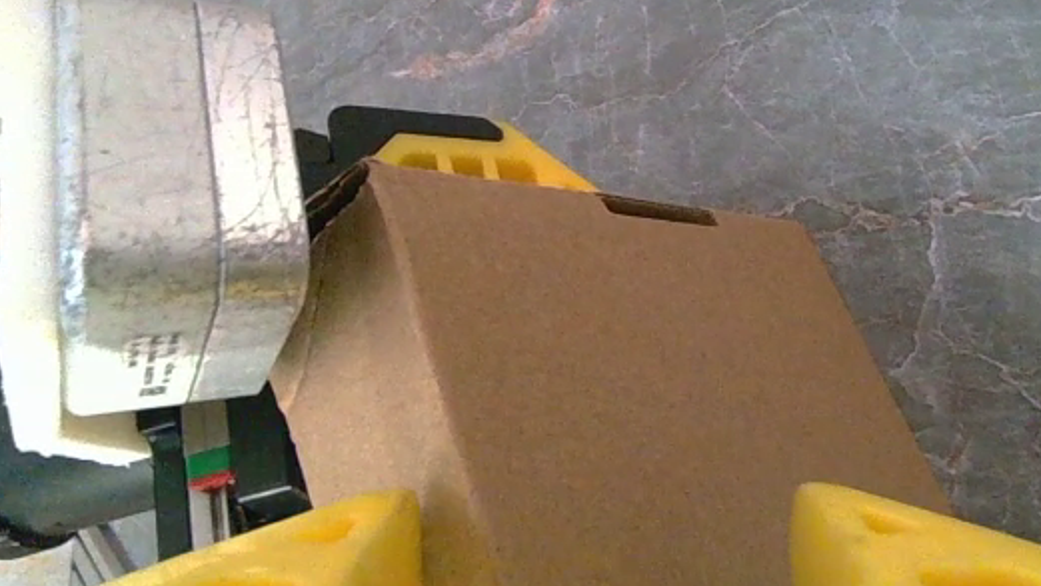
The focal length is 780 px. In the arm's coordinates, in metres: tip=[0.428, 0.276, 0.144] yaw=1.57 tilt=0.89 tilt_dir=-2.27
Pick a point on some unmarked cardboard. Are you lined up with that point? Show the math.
Unmarked cardboard: at (602, 383)
Going straight down, the gripper lands at: (728, 481)
Offset right in the image ~ -0.014 m
Offset up in the image ~ 0.014 m
Image right, in the arm's axes = (cos(yaw), sin(yaw)) = (cos(1.57), sin(1.57)) = (0.001, 1.000)
Image up, in the arm's axes = (-sin(yaw), cos(yaw)) = (-1.000, 0.001)
Move = offset right * image right + offset up * image up = -0.014 * (0.001, 1.000) + 0.014 * (-1.000, 0.001) = (-0.014, -0.014) m
New position = tip + move = (0.428, 0.276) + (-0.014, -0.014) = (0.414, 0.262) m
Length of the move = sqrt((-0.014)**2 + (-0.014)**2) = 0.01980 m
Lined up (within 0.02 m)? 0.01980 < 0.02, so yes
